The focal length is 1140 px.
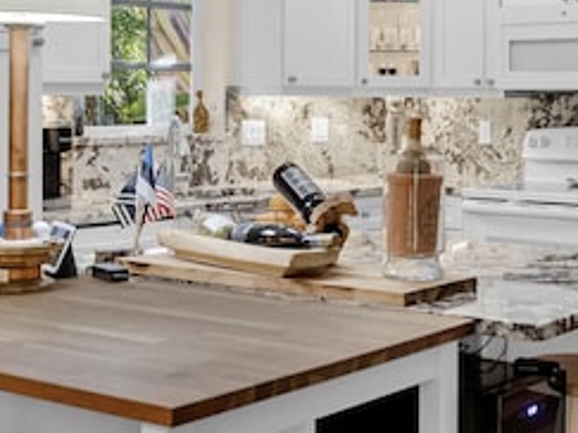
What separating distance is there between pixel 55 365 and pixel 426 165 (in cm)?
83

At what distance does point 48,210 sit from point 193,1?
60.2 inches

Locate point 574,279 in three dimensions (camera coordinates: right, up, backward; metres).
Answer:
(0.60, -0.13, -2.36)

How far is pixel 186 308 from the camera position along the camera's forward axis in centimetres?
213

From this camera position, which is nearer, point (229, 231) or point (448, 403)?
point (448, 403)

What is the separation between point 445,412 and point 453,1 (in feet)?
13.1

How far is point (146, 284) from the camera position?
2449 mm

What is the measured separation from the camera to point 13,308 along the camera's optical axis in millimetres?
2193

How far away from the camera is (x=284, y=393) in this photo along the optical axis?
1.58 m

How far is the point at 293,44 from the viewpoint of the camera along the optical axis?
5.37 m

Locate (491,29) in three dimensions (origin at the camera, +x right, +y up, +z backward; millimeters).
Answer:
(998, 920, -5508)

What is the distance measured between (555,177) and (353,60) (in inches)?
45.2

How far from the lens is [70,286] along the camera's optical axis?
244 centimetres

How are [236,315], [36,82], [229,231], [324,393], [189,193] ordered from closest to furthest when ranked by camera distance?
[324,393]
[236,315]
[229,231]
[36,82]
[189,193]

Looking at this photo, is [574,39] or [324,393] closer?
[324,393]

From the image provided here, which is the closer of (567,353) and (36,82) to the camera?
(567,353)

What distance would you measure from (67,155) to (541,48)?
2.23 metres

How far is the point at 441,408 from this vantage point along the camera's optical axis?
1.90 metres

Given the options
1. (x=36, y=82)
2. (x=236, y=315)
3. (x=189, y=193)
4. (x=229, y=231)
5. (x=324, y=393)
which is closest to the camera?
(x=324, y=393)

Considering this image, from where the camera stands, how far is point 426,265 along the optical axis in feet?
7.36

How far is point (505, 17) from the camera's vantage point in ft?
17.7

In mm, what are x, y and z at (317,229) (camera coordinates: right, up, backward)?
(63, -26, -2443)

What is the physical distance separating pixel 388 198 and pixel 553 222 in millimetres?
2901
